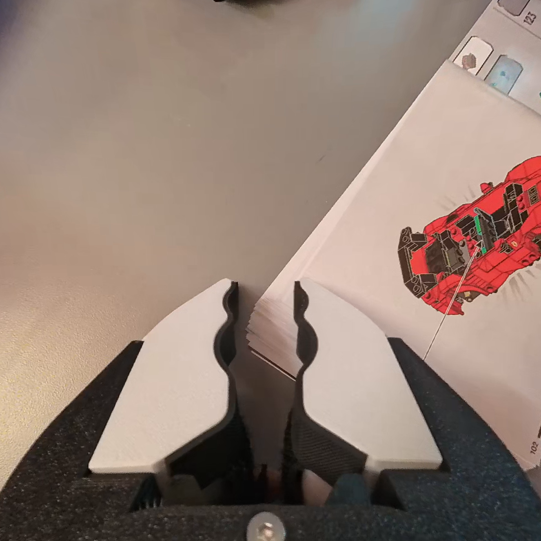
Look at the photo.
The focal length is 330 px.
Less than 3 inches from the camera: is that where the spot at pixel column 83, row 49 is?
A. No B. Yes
A.
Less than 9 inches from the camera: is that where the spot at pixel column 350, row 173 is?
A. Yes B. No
A.
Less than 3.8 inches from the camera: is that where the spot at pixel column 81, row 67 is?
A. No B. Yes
A.
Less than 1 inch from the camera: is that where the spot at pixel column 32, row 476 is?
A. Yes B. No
B.
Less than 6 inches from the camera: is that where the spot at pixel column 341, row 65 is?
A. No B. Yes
A.
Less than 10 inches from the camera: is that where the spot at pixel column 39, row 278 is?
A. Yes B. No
A.
